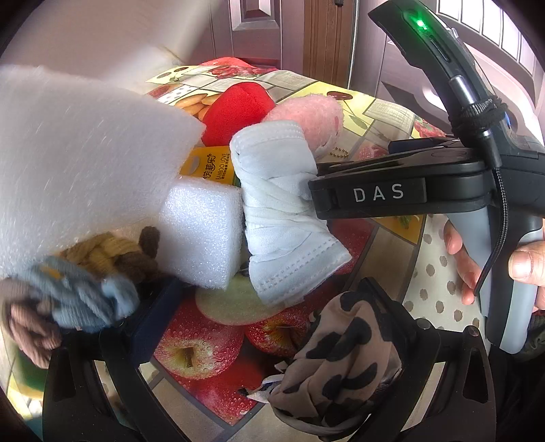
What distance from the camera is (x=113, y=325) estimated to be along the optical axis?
6.0 centimetres

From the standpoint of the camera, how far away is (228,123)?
0.14 m

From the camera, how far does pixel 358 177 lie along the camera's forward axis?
0.267 feet

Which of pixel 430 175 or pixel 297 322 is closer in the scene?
pixel 430 175

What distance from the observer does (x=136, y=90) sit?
37.5 centimetres

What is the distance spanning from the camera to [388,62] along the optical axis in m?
0.35

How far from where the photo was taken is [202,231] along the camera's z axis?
0.09 m

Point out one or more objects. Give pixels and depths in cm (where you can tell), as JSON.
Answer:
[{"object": "red plush", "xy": [238, 112], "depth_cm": 13.2}, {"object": "white foam block", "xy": [201, 235], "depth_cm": 9.1}, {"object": "large foam sheet", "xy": [75, 159]}, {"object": "leopard-print cloth", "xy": [344, 360], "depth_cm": 5.6}, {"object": "folded face mask", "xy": [282, 218], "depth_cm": 9.4}, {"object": "yellow packet", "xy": [211, 166], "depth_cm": 12.7}]

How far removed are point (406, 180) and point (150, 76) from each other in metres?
0.71

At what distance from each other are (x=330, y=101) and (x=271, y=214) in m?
0.10

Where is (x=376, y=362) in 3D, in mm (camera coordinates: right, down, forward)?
(35, 46, 51)

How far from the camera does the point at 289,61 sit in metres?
0.51

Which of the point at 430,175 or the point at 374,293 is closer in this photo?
the point at 430,175

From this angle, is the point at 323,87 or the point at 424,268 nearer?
the point at 424,268

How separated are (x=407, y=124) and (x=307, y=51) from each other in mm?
307

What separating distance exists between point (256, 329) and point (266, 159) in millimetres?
84

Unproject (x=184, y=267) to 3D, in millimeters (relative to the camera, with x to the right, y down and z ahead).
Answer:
(-42, 22, 96)

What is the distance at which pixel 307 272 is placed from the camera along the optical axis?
9.1 centimetres
